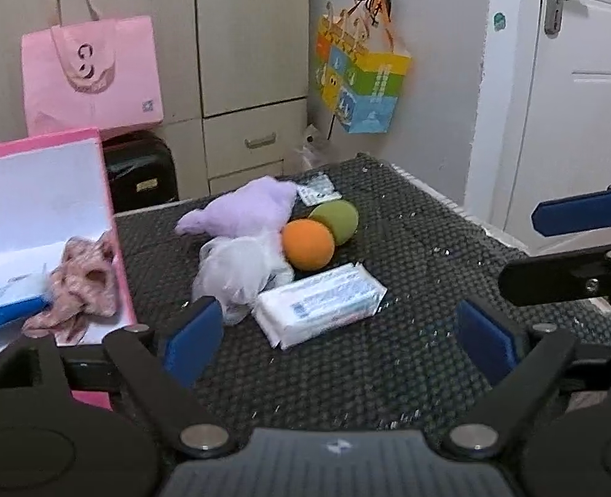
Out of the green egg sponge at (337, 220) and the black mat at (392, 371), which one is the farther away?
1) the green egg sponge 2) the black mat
1)
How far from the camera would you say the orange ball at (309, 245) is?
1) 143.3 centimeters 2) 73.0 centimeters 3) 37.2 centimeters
3)
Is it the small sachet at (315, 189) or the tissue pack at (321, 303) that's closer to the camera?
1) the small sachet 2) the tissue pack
2)
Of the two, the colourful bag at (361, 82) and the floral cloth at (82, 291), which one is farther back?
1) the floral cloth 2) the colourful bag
2)
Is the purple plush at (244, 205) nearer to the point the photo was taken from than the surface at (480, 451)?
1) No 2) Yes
1)
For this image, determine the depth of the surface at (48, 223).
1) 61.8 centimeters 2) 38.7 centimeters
2)
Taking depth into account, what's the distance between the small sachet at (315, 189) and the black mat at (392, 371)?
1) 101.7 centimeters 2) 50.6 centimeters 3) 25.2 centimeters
3)
